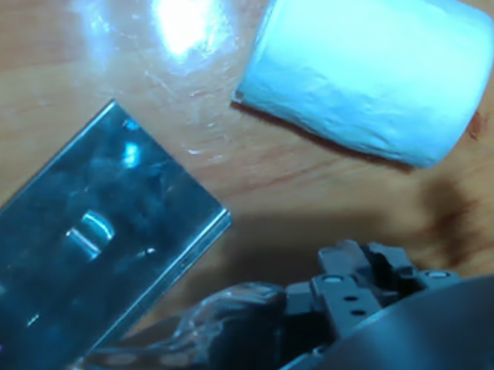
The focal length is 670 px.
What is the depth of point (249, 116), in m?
0.402
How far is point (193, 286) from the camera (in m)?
0.401
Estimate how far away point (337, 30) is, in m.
0.316
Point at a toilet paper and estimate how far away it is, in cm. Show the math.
Position in the image: (371, 61)
Endpoints: (265, 13), (478, 102)
Span in pixels = √((478 - 265)² + (102 - 13)²) = 231 px
True span ≈ 11.1 cm
Distance = focal length · true span / span in pixels = 670 · 11.1 / 231 = 32.2 cm
